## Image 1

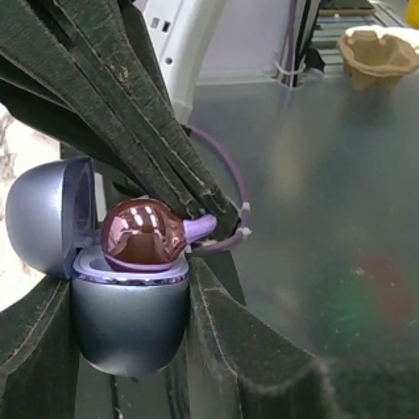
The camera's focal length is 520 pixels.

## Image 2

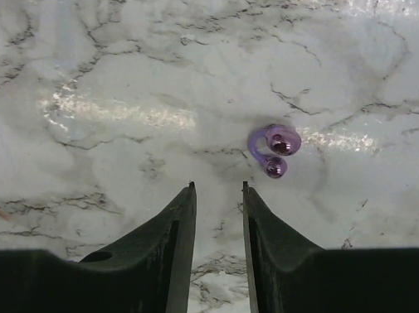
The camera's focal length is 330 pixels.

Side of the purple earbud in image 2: right.
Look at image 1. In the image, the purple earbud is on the left.
